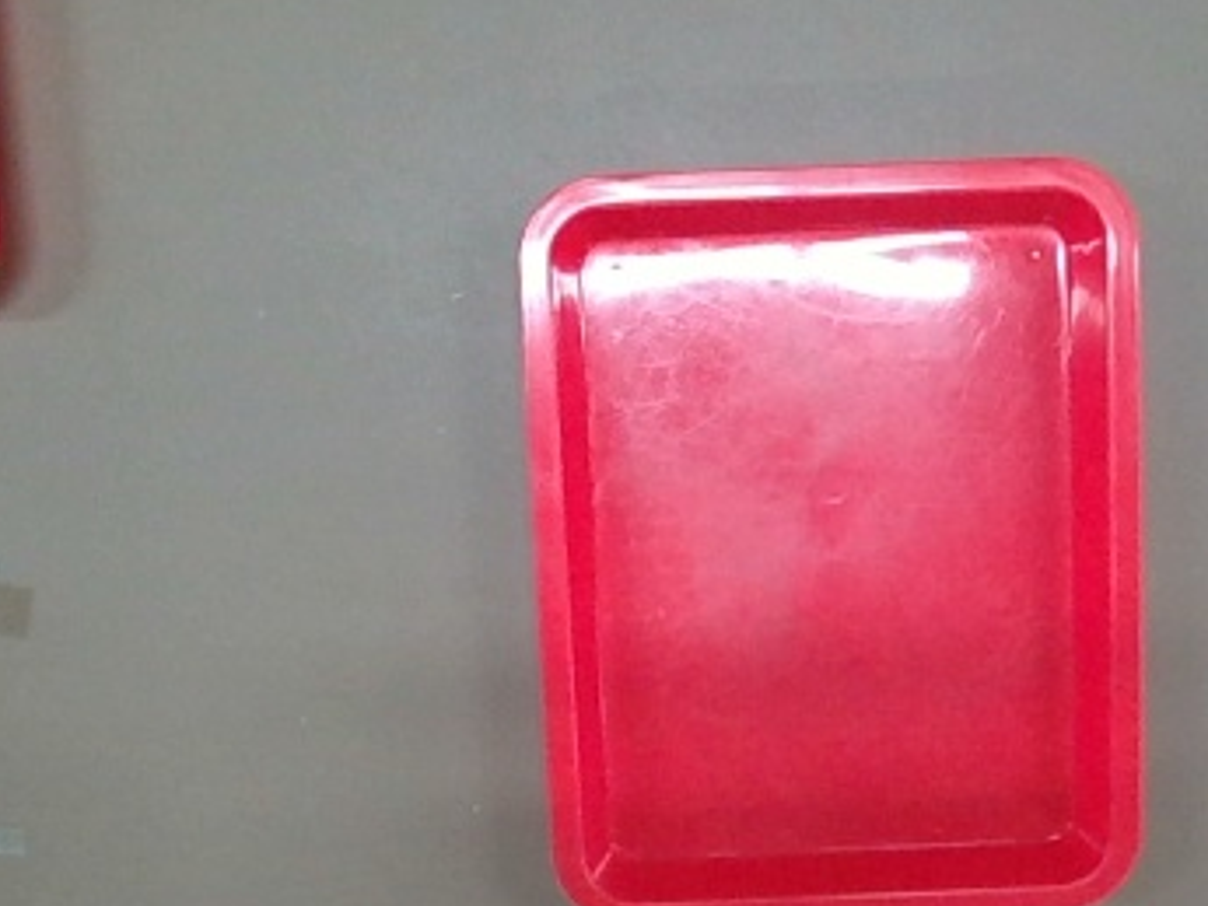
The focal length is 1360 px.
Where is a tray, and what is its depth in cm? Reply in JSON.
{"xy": [835, 400], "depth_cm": 61.2}
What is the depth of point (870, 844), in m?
0.64
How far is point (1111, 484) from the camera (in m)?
0.59
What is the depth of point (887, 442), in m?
0.61
